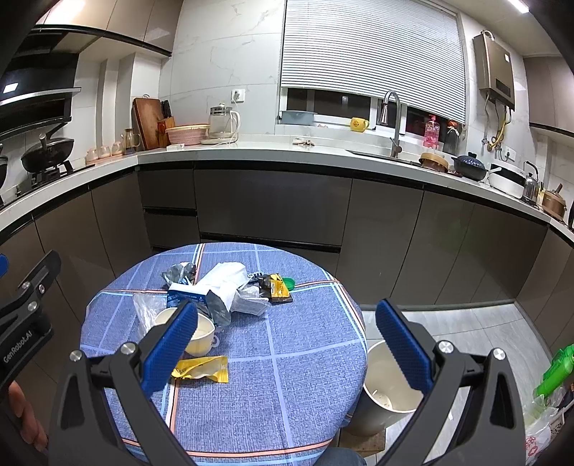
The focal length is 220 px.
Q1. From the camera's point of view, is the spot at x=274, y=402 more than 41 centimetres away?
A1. no

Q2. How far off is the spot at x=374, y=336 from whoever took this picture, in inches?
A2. 38.9 inches

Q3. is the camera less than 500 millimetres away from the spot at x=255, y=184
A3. no

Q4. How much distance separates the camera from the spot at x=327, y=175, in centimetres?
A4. 83.4 centimetres

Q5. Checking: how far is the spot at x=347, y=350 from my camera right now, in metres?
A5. 0.315 metres

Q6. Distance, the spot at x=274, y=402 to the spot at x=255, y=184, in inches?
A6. 31.1 inches

